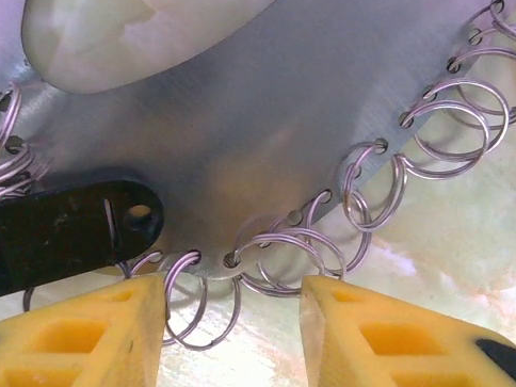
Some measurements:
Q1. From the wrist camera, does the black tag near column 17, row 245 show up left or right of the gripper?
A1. left

